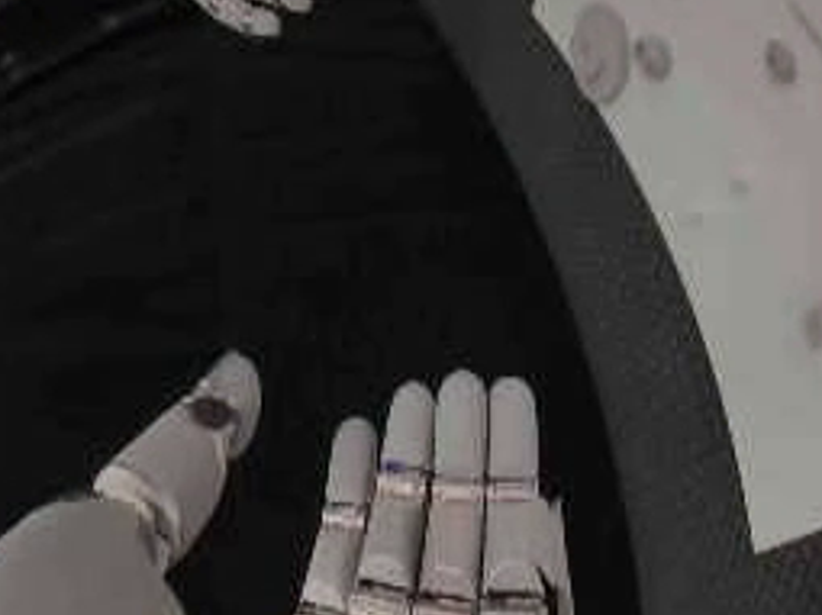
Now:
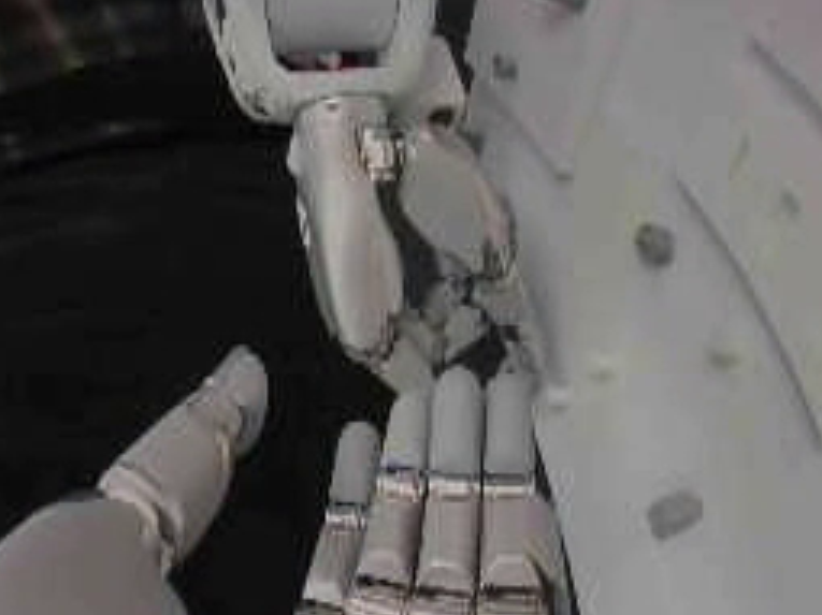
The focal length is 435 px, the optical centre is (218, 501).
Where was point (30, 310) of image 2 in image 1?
[63, 221]
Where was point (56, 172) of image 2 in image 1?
[65, 79]
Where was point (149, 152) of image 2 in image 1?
[161, 35]
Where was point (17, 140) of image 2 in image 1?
[16, 58]
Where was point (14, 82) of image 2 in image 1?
[1, 2]
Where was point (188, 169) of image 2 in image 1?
[205, 42]
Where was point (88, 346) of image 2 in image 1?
[130, 241]
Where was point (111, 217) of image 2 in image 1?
[131, 108]
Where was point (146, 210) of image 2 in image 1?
[168, 93]
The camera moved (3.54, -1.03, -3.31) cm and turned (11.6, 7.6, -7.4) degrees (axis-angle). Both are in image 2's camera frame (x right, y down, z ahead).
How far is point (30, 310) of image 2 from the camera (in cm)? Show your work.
In image 1: (63, 221)
Lens distortion: too large to triangulate
Depth by eye ≈ 94.2 cm
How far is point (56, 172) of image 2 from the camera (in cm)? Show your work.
In image 1: (65, 79)
Lens distortion: too large to triangulate
Depth by eye ≈ 122.0 cm
